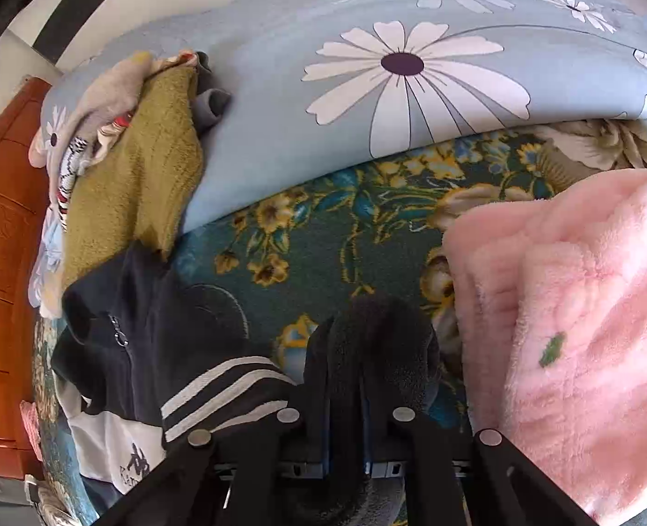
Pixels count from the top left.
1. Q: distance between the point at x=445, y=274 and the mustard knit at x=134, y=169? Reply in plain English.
The Euclidean distance from the point at x=445, y=274 to the mustard knit at x=134, y=169 measures 33.7 centimeters.
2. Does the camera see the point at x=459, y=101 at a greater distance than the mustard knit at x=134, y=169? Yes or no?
no
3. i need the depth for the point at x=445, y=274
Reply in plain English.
Looking through the camera, the point at x=445, y=274 is about 18.2 centimeters away.
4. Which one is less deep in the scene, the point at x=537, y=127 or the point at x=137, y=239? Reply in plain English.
Weighing the point at x=537, y=127 against the point at x=137, y=239 for camera distance, the nearer is the point at x=537, y=127.
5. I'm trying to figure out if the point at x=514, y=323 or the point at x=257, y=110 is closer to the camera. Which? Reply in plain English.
When the point at x=514, y=323 and the point at x=257, y=110 are compared by distance to the camera, the closer is the point at x=514, y=323.
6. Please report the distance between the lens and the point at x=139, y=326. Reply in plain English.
The distance from the camera to the point at x=139, y=326 is 27.0 centimeters.
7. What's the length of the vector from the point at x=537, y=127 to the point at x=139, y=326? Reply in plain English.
The distance from the point at x=537, y=127 to the point at x=139, y=326 is 46.1 centimeters.
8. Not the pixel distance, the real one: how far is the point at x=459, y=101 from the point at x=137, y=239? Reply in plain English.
From the point at x=459, y=101 to the point at x=137, y=239 it is 34.4 centimeters.
